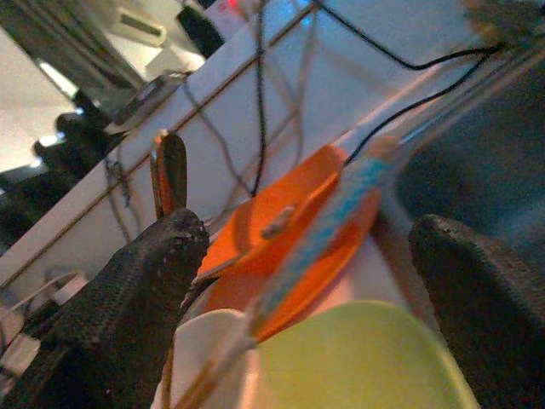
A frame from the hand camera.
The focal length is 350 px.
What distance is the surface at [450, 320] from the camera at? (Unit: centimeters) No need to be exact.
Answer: About 8 centimeters.
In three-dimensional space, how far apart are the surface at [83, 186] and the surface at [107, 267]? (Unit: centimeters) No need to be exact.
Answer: Looks like 53 centimeters.
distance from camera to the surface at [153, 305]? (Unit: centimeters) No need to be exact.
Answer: Its depth is about 7 centimeters.
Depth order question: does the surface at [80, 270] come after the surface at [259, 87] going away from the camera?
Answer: yep
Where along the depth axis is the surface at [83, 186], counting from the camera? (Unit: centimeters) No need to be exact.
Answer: It's 53 centimeters away.
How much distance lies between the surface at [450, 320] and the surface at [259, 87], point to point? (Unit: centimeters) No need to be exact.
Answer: About 40 centimeters apart.
